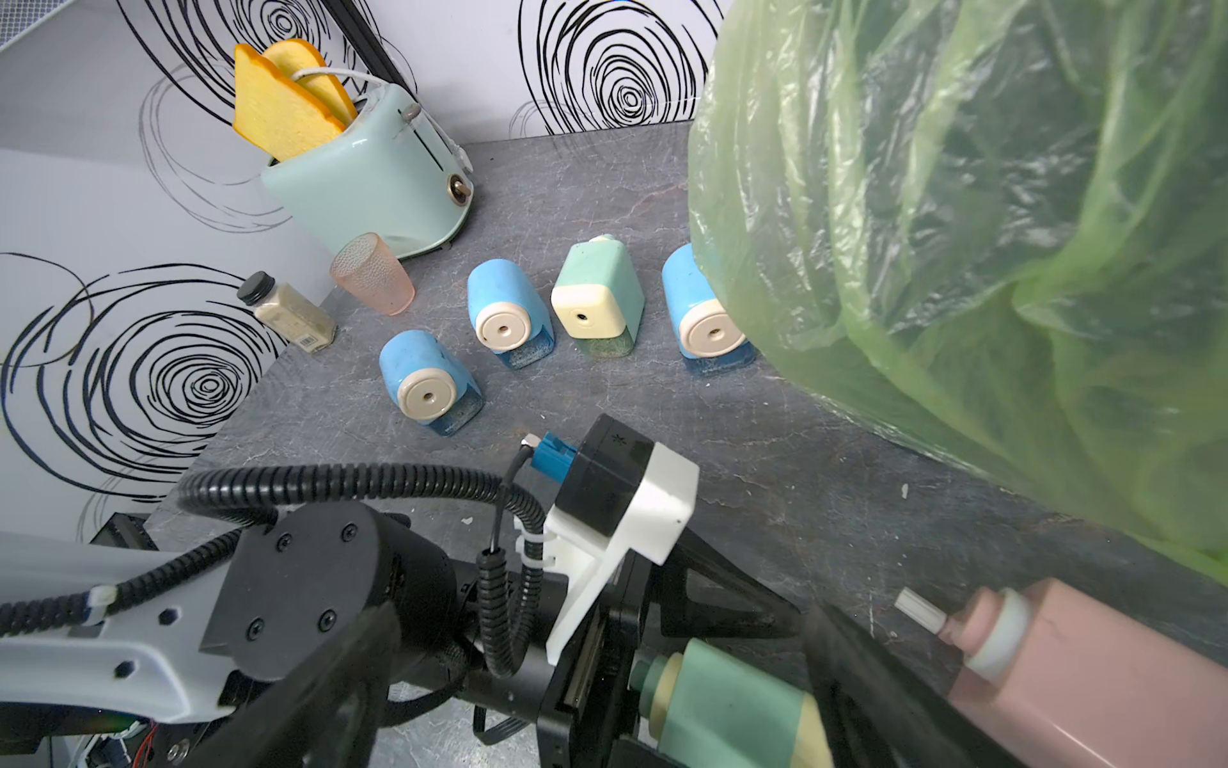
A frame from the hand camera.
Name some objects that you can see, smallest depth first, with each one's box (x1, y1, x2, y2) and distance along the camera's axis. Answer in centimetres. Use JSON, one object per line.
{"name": "green plastic bag", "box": [689, 0, 1228, 584], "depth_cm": 9.6}
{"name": "blue pencil sharpener", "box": [662, 243, 757, 375], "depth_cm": 30.4}
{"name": "blue pencil sharpener", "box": [379, 330, 484, 436], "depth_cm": 36.8}
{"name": "blue pencil sharpener", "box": [468, 259, 555, 370], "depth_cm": 37.2}
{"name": "bread slice", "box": [263, 39, 358, 126], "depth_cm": 50.5}
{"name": "pink plastic cup", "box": [329, 233, 415, 316], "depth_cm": 51.1}
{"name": "bread slice", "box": [233, 44, 345, 162], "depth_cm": 51.2}
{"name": "light green toaster", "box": [262, 84, 473, 258], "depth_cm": 51.7}

